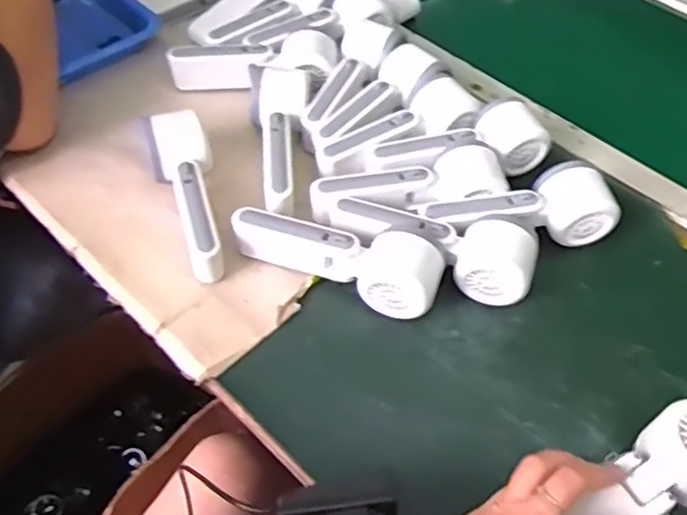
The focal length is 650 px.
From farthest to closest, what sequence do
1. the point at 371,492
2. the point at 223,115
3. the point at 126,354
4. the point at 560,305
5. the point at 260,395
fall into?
the point at 126,354 → the point at 223,115 → the point at 560,305 → the point at 260,395 → the point at 371,492

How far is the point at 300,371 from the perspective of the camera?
489 mm

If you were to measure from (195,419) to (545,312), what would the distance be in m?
0.43

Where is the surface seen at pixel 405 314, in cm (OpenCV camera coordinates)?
(4.8, 4.4, 50.3)

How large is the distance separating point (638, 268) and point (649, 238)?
0.127ft

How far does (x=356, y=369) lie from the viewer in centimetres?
49.4

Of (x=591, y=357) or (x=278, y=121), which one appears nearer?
(x=591, y=357)

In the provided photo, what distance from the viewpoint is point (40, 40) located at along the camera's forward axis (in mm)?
602

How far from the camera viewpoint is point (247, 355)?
1.619 feet

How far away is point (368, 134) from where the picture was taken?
59.4 cm

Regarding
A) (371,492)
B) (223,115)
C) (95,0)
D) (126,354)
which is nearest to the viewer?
(371,492)

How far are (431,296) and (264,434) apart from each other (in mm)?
160

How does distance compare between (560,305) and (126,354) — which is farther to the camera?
(126,354)

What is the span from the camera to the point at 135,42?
69.2 cm

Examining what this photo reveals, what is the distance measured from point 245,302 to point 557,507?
26.9cm

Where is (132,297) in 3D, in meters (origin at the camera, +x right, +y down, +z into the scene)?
(-0.169, 0.032, 0.522)

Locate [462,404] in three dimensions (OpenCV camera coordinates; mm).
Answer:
(87, 108, 477)

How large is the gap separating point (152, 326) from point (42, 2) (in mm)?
323

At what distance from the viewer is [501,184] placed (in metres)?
0.56

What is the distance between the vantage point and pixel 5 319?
73.9 cm

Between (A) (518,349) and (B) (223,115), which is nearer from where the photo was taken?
(A) (518,349)

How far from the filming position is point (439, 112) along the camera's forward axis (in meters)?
0.62

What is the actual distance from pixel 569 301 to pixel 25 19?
0.54 m
